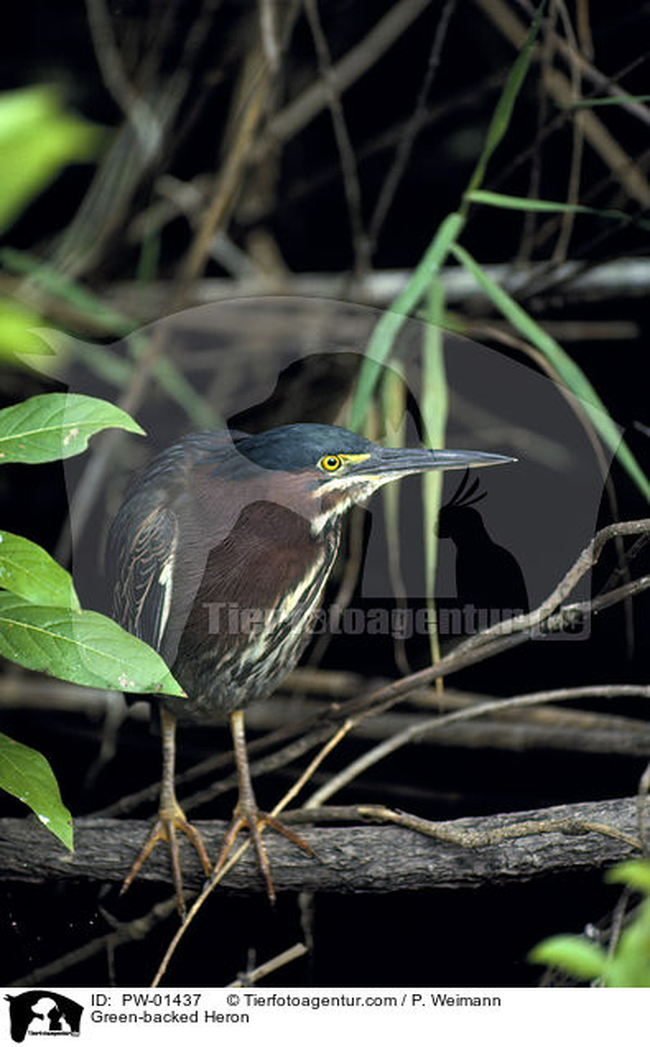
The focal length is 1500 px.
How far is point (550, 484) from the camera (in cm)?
71.8
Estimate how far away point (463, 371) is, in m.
0.776
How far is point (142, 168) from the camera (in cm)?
99.4
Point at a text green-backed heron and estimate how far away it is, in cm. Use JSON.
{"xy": [247, 567], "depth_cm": 67.2}
